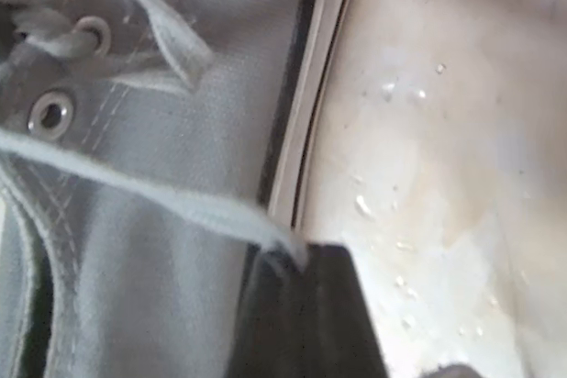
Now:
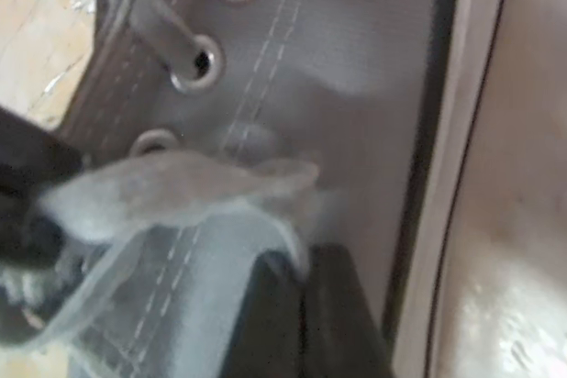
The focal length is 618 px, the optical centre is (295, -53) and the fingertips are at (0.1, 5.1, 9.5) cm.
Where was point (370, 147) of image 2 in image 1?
[260, 37]
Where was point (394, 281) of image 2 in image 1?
[274, 139]
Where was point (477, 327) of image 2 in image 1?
[333, 186]
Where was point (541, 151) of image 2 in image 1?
[380, 57]
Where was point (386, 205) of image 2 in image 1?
[271, 81]
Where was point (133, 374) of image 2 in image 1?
[58, 218]
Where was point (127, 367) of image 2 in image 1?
[55, 211]
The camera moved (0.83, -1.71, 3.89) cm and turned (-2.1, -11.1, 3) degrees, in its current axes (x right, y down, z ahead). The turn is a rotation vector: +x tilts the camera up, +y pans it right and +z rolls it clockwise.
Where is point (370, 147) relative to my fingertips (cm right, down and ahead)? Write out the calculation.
In image 1: (260, 37)
Lens distortion: small
Without the rotation = (260, 37) rotated by (2.1, 11.1, -3) degrees = (384, 13)
Disparity in y = 13 − 147 = -134 px
Pixels from centre = 13 − (-53) = 66 px
Depth = (focal length × move down − pixels from centre × move ahead) / disparity = (618 × (-1.71) − 66 × 3.89) / (-134) = (-1056.78 − 256.74) / (-134) = -1313.52 / (-134) = 9.8 cm
Right of the camera ≈ 1.2 cm
Down from the camera ≈ 3.0 cm
Offset = (right, down, depth) − fingertips = (1.2, 3.0, 9.8) − (0.1, 5.1, 9.5) = (1.1, -2.1, 0.3) cm
Would closing now pinch that exact spot? maybe
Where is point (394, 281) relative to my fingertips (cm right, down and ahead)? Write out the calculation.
In image 1: (274, 139)
Lens distortion: small
Without the rotation = (274, 139) rotated by (2.1, 11.1, -3) degrees = (404, 115)
Disparity in y = 115 − 281 = -166 px
Pixels from centre = 115 − (-53) = 168 px
Depth = (focal length × move down − pixels from centre × move ahead) / disparity = (618 × (-1.71) − 168 × 3.89) / (-166) = (-1056.78 − 653.52) / (-166) = -1710.3 / (-166) = 10.3 cm
Right of the camera ≈ 1.6 cm
Down from the camera ≈ 5.2 cm
Offset = (right, down, depth) − fingertips = (1.6, 5.2, 10.3) − (0.1, 5.1, 9.5) = (1.5, 0.1, 0.8) cm
Would closing now pinch that exact spot? maybe
